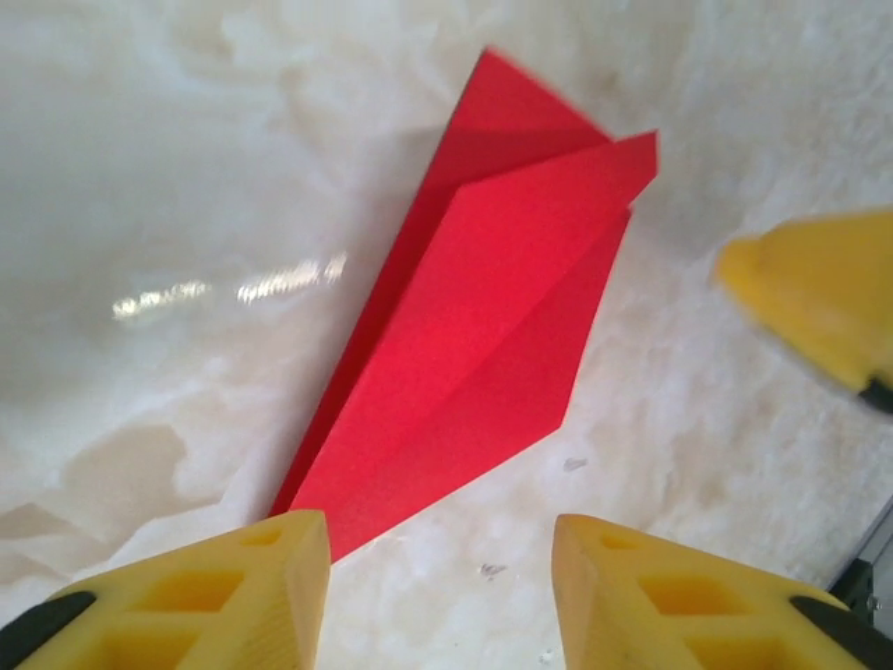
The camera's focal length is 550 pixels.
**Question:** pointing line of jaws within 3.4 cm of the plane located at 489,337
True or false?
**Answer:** True

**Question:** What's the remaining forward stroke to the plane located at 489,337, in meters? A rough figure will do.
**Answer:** 0.09 m in the pointing direction.

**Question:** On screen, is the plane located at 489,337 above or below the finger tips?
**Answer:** The plane located at 489,337 appears above the finger tips in the frame.

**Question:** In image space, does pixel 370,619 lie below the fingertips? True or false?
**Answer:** True.

